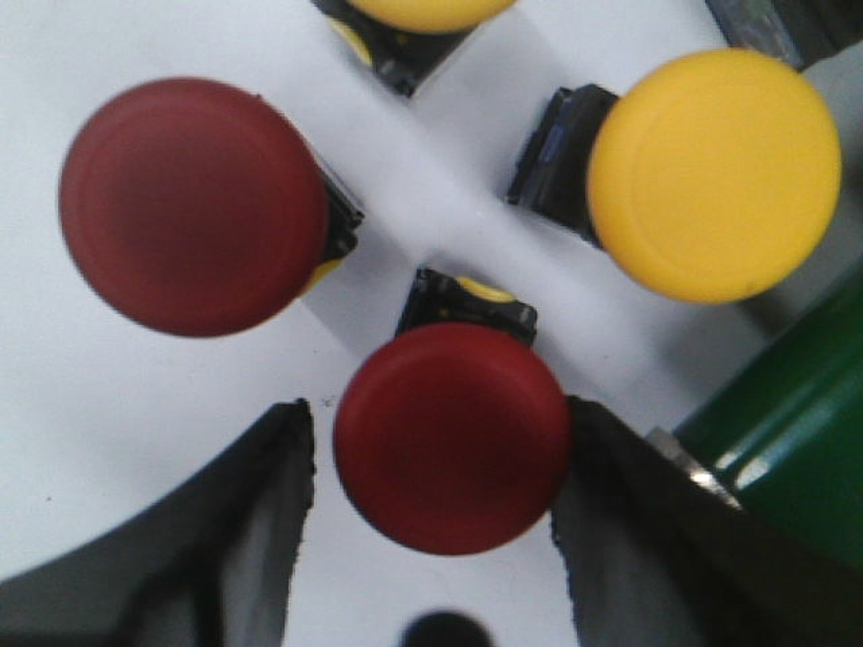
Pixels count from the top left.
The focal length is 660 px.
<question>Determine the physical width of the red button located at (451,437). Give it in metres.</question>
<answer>0.038 m</answer>
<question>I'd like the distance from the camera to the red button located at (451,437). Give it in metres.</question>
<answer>0.105 m</answer>
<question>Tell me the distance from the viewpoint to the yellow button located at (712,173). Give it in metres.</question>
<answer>0.100 m</answer>
